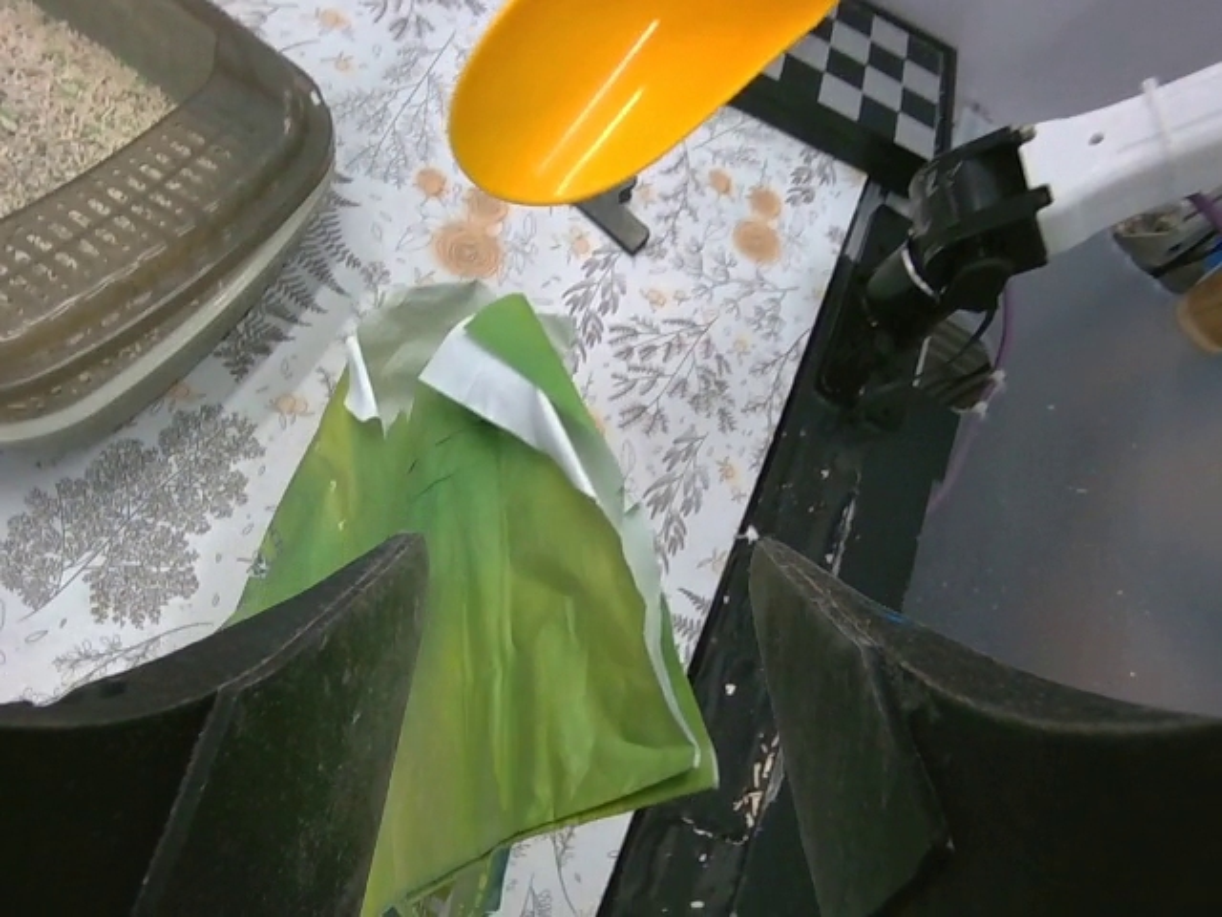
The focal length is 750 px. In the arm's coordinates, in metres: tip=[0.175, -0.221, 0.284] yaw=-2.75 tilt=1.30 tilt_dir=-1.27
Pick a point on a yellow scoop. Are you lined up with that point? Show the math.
Yellow scoop: pixel (575, 94)
Spot straight below the gripper: (437, 699)
Error right in the picture ≈ -0.007 m (measured in the arm's xy plane; from this camera angle, the point appears right of the landing spot)
Error up in the picture ≈ 0.116 m
Picture right, in the arm's axes = (cos(yaw), sin(yaw)) = (cos(-2.75), sin(-2.75)) = (-0.924, -0.382)
Picture up, in the arm's axes = (-sin(yaw), cos(yaw)) = (0.382, -0.924)
Move = error right × picture right + error up × picture up = -0.007 × (-0.924, -0.382) + 0.116 × (0.382, -0.924) = (0.051, -0.105) m
Goal = tip + move = (0.175, -0.221) + (0.051, -0.105) = (0.226, -0.326) m
Length of the move = √(0.051² + (-0.105)²) = 0.117 m
Lined up (within 0.02 m)? 0.117 ≥ 0.02, so no
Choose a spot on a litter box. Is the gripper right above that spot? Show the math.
Litter box: pixel (142, 258)
Spot straight below the gripper: (437, 699)
Error right in the picture ≈ -0.156 m
Error up in the picture ≈ 0.174 m
Picture right, in the arm's axes = (cos(yaw), sin(yaw)) = (cos(-2.75), sin(-2.75)) = (-0.924, -0.382)
Picture up, in the arm's axes = (-sin(yaw), cos(yaw)) = (0.382, -0.924)
Move = error right × picture right + error up × picture up = -0.156 × (-0.924, -0.382) + 0.174 × (0.382, -0.924) = (0.211, -0.101) m
Goal = tip + move = (0.175, -0.221) + (0.211, -0.101) = (0.386, -0.322) m
Length of the move = √(0.211² + (-0.101)²) = 0.234 m
Lined up (within 0.02 m)? 0.234 ≥ 0.02, so no
